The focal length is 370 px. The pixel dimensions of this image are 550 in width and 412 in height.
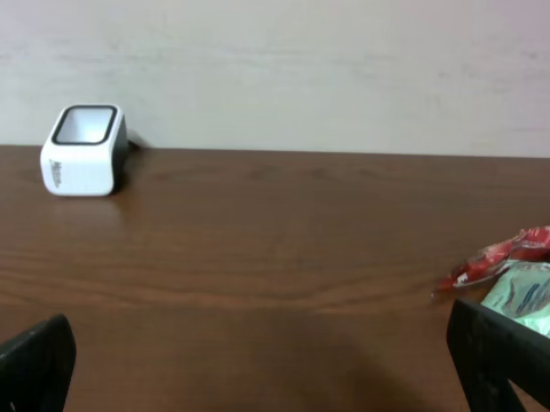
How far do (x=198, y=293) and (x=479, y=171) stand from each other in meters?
0.478

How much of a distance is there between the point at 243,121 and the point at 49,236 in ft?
1.056

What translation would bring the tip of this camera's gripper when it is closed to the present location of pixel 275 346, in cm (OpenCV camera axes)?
(0.7, 7.5, 19.6)

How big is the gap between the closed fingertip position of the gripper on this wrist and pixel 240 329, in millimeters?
219

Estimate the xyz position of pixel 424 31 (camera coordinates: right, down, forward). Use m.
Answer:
(0.206, -0.242, 0.525)

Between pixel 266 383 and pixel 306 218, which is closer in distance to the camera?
pixel 266 383

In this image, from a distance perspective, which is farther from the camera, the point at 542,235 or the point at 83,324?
the point at 542,235

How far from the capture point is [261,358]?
28.0cm

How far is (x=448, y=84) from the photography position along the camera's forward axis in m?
0.563

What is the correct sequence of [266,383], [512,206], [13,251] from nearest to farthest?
[266,383] < [13,251] < [512,206]

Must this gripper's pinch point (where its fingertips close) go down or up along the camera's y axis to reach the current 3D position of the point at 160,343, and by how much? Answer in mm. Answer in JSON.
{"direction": "down", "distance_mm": 73}

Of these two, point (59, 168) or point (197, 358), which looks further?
point (59, 168)

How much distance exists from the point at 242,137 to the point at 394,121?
24.0cm

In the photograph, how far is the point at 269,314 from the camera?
12.50 inches

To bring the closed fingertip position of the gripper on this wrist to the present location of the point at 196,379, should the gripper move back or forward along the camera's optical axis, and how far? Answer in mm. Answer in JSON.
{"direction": "forward", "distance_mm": 166}

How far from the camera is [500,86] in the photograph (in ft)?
1.862

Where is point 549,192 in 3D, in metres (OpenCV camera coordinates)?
(0.378, -0.018, 0.535)

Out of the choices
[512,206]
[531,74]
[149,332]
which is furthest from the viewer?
[531,74]

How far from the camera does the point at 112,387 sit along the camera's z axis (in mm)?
251

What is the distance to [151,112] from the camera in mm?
572

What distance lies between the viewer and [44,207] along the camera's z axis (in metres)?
0.437

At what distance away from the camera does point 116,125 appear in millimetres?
473

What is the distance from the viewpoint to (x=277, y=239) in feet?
1.340

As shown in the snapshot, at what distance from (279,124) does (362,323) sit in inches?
14.17

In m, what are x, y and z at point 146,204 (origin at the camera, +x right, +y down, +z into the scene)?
(-0.162, -0.002, 0.457)

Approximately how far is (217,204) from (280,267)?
13.9cm

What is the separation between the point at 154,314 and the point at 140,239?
111 mm
